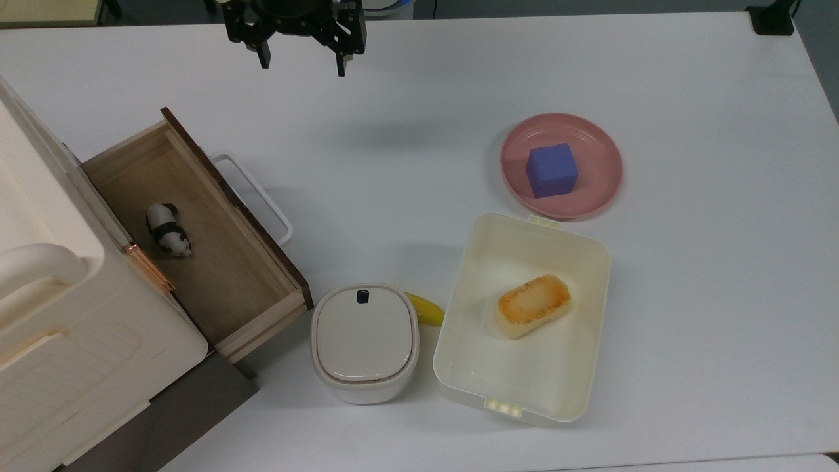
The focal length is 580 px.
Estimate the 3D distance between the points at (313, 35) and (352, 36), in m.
0.040
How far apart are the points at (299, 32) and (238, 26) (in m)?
0.066
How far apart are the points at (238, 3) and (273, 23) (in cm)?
4.1
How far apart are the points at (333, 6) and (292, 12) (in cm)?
5.3
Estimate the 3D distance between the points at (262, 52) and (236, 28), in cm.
4.3
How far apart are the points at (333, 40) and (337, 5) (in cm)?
4.1
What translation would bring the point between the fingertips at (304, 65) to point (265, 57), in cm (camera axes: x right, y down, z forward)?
-4.2, -0.6, -1.2
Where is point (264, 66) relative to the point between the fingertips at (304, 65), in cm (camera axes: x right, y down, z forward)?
-4.5, 0.4, -0.9
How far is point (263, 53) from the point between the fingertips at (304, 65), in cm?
4.8
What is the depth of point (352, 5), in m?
0.595
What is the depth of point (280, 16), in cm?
56.4
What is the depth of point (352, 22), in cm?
59.9
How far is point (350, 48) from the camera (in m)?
0.643
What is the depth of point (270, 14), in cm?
56.5
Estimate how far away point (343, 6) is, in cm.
59.6
